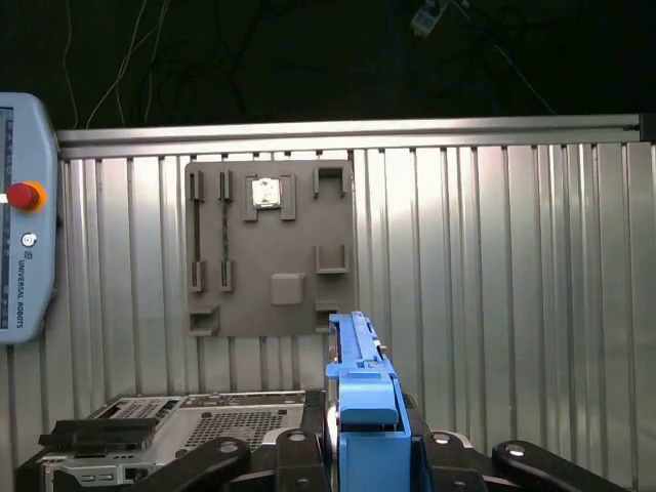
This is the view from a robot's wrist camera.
What's the z-distance of the teach pendant from the camera? No need to be exact. roughly 469 millimeters
Can I get the width of the grey fixture plate? No need to be exact. roughly 206 millimeters
From the camera, how far is the grey fixture plate? No need to be exact. roughly 506 millimeters
Estimate, in the real 3D scene, the distance from the grey fixture plate at pixel [269, 246] to the teach pendant at pixel [21, 215]. No need to be exact. roughly 291 millimeters
Please report the distance between the lens and the disk. No need to be exact. roughly 123 millimeters
